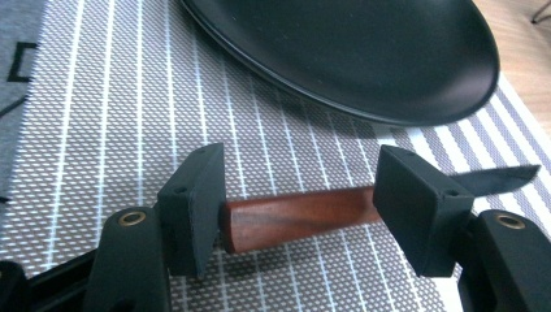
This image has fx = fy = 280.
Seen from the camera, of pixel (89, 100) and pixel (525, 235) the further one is pixel (89, 100).
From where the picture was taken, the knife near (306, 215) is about 10.6 centimeters away.
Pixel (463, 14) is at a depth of 20.2 centimeters.
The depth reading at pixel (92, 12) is 13.6 centimeters.
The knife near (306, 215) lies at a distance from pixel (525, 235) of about 6.3 centimeters.
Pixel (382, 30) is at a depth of 19.0 centimeters.
